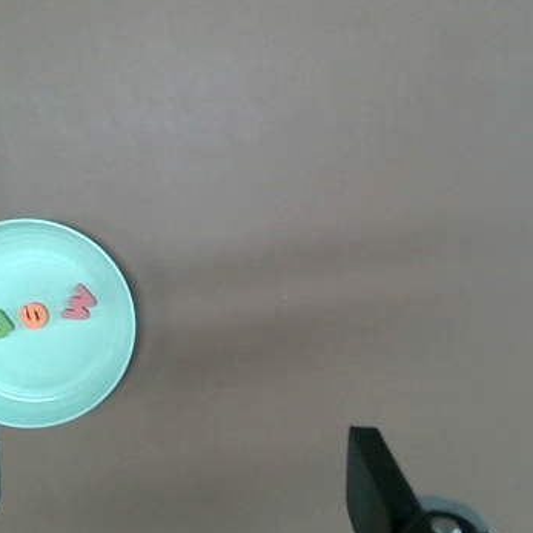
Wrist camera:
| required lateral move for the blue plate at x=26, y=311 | left |
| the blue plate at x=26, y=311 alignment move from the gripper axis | left: 16.6 cm; down: 7.1 cm |
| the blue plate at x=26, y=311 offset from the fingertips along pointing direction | 39.6 cm |
